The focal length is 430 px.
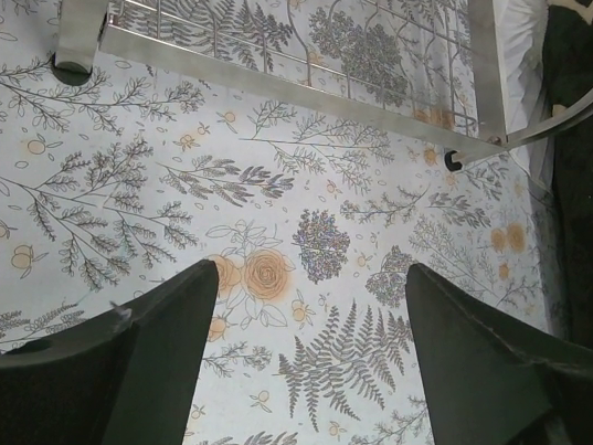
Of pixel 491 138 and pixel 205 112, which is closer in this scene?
pixel 205 112

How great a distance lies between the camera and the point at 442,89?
1.619 ft

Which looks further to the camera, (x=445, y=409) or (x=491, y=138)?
(x=491, y=138)

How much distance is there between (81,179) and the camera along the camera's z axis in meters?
0.278

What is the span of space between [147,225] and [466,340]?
0.815 ft

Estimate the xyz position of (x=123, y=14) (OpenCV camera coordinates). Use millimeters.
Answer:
(-123, -147, 306)

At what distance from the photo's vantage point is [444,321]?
105mm

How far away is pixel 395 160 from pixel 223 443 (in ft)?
0.973

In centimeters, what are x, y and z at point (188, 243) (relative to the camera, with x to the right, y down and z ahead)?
(-7.6, 1.5, 30.8)

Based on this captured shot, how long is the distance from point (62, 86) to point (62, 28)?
0.168 ft

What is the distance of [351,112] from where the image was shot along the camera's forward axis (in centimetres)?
33.0

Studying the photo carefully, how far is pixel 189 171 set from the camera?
316 mm

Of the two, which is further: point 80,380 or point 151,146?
point 151,146

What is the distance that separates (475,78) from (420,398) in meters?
0.336

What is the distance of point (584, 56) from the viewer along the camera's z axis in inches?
20.32

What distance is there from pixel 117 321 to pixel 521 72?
0.648 metres

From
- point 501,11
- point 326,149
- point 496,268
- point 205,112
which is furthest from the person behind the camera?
point 501,11

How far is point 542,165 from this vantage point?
58.4cm

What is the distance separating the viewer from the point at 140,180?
297 mm

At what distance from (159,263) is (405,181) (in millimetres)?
259

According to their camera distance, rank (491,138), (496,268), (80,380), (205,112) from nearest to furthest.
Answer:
(80,380), (205,112), (491,138), (496,268)

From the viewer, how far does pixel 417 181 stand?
44.6cm

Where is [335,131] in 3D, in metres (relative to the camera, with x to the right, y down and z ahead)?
(0.036, -0.084, 0.396)
